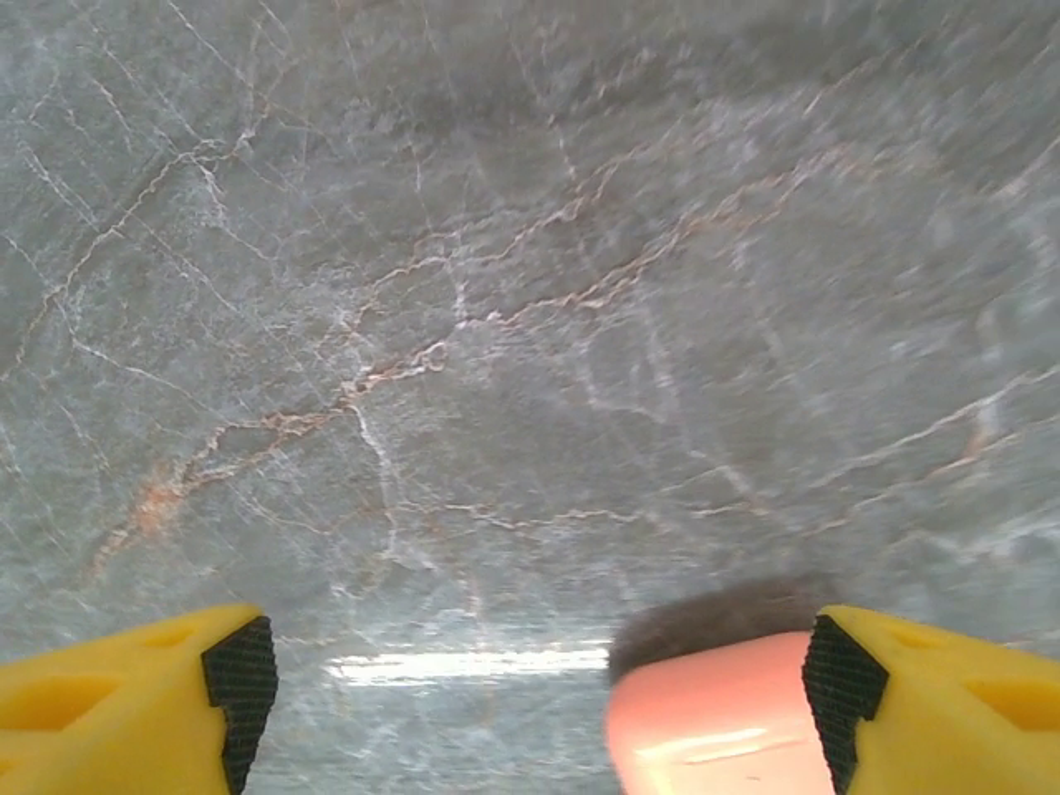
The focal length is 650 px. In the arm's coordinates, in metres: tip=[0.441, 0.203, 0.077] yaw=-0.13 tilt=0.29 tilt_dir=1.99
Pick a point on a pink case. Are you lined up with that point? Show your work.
Pink case: pixel (713, 721)
Going straight down, the gripper lands at: (577, 490)
Error right in the image: about 0.031 m
Error up in the image: about -0.045 m
Image right, in the arm's axes = (cos(yaw), sin(yaw)) = (cos(-0.13), sin(-0.13)) = (0.992, -0.130)
Image up, in the arm's axes = (-sin(yaw), cos(yaw)) = (0.130, 0.992)
Move = error right * image right + error up * image up = 0.031 * (0.992, -0.130) + (-0.045) * (0.130, 0.992) = (0.025, -0.049) m
Target = tip + move = (0.441, 0.203) + (0.025, -0.049) = (0.466, 0.154) m
Length of the move = sqrt(0.025^2 + (-0.049)^2) = 0.055 m
Lined up (within 0.02 m)? 0.055 >= 0.02, so no
